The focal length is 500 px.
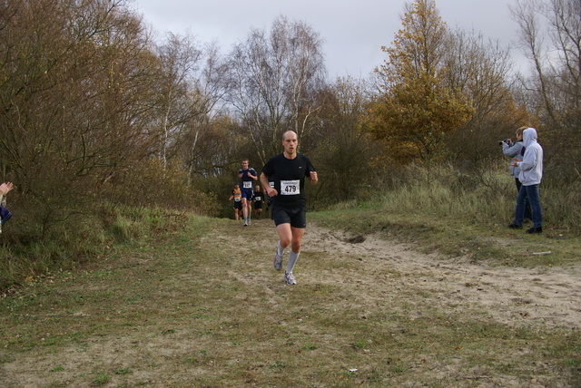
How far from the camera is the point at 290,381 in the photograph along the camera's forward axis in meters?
3.73

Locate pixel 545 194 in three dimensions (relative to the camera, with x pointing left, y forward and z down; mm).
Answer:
(-5823, 11383, 10)

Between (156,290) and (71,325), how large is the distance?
5.75 ft

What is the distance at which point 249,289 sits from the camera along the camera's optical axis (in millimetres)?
7113

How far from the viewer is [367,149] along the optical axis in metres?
27.1

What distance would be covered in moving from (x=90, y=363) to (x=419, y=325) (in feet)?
10.2

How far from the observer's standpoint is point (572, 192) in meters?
10.6

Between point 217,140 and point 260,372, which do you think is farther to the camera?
point 217,140

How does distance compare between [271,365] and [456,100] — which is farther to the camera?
[456,100]

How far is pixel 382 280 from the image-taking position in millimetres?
7418

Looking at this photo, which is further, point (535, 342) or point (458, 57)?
point (458, 57)

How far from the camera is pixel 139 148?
525 inches

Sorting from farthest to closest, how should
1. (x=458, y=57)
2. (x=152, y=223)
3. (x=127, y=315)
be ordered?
(x=458, y=57) → (x=152, y=223) → (x=127, y=315)

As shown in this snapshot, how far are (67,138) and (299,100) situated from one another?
25.3m

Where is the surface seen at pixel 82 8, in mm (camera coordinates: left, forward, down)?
(4872, 11641, -4341)

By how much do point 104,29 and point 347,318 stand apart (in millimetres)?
9844

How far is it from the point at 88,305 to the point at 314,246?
19.1ft

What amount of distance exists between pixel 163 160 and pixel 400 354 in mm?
17520

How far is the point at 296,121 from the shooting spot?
33.8 metres

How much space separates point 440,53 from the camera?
28.6 metres

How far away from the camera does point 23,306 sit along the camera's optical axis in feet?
22.4

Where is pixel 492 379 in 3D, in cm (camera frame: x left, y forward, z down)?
(-142, 350, 130)

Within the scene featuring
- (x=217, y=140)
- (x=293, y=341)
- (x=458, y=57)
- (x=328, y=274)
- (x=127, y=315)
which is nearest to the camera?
(x=293, y=341)
